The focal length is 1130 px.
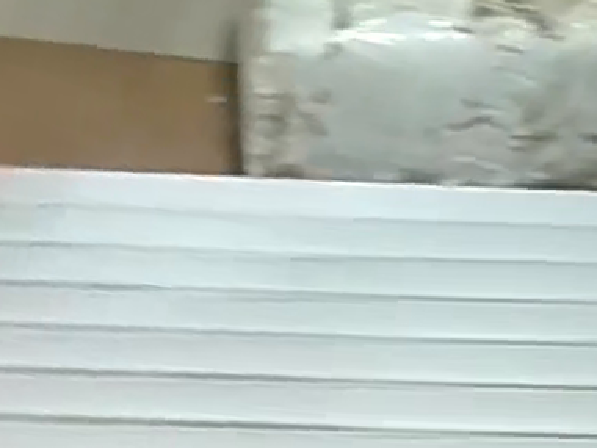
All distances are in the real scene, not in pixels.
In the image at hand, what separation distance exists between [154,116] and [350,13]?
0.140 meters

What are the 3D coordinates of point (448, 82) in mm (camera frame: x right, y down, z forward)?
(60, -56, 454)

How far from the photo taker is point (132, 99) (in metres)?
0.556

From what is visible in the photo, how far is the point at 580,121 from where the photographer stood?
478 millimetres

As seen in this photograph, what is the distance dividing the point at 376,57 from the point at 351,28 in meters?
0.015

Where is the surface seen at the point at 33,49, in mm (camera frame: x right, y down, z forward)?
(-130, -85, 571)

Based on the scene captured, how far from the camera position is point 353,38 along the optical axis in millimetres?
446

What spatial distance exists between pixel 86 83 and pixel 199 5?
0.351 feet

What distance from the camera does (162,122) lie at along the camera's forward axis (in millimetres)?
549

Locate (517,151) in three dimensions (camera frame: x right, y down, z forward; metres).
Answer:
(0.094, -0.031, 0.486)

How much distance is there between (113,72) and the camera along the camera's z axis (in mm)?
566

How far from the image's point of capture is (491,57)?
450 mm

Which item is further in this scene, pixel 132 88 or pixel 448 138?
pixel 132 88

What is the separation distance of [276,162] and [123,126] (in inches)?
3.90

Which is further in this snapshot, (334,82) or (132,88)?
(132,88)

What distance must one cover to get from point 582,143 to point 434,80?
0.080 m

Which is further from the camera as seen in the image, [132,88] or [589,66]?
[132,88]

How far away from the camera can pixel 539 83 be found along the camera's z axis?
461mm

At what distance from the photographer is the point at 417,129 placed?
1.523 feet

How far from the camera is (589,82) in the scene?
0.465 meters

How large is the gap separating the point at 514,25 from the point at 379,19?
5.4cm
